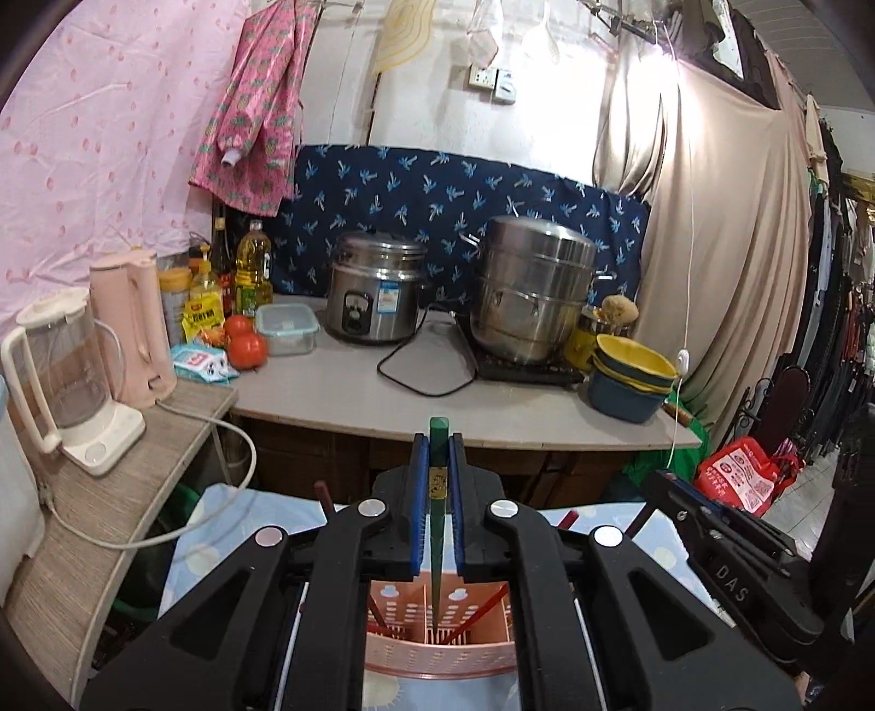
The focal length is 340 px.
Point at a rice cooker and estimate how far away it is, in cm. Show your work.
Position in the image: (378, 289)
Endpoints: (368, 345), (381, 234)
Size in the image = √((381 − 368)² + (345 − 234)²) = 112 px
True size ≈ 26.4 cm
Distance from the camera = focal length × true size ÷ size in the image = 340 × 26.4 ÷ 112 = 80.1 cm
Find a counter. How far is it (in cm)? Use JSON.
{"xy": [356, 394], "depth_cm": 62.0}
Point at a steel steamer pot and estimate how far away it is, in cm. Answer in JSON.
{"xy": [533, 285], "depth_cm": 68.0}
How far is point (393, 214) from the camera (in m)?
0.939
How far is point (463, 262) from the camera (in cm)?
104.1
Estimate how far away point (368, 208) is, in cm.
92.7
